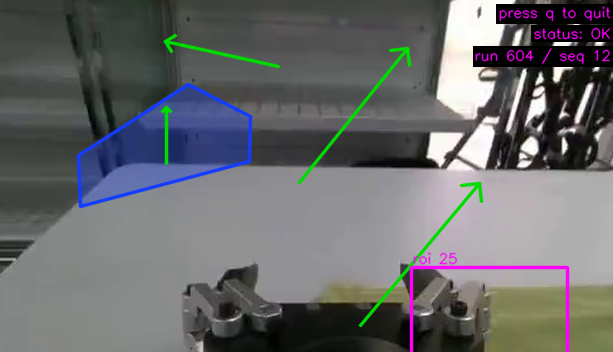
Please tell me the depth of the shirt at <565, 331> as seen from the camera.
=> 24.1 centimeters
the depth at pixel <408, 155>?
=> 136.4 centimeters
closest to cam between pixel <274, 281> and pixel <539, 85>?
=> Pixel <274, 281>
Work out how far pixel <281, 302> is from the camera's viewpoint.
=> 25.9 centimeters
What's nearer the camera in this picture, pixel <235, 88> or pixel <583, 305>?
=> Pixel <583, 305>
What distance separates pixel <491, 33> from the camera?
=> 127.2 centimeters
